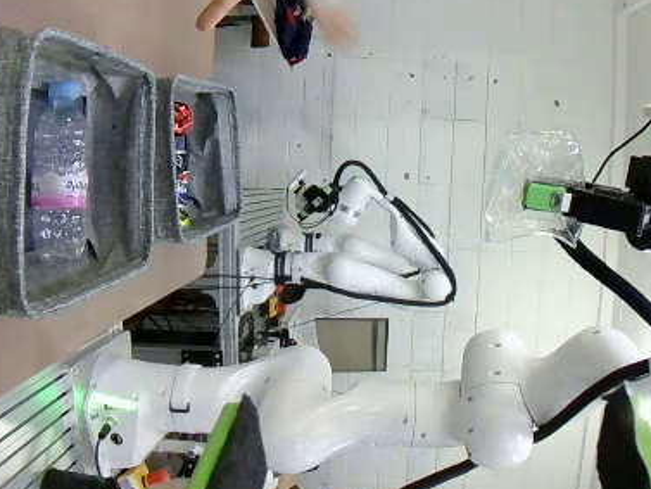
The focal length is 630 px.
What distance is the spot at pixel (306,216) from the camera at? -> 209.1 centimetres.
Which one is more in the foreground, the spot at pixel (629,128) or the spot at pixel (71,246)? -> The spot at pixel (71,246).
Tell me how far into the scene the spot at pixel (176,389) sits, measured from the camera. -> 97.2 centimetres.
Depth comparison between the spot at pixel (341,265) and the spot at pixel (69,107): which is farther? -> The spot at pixel (341,265).
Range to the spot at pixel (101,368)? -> 98.6 centimetres.
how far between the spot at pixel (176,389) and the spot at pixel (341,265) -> 126.1 centimetres.
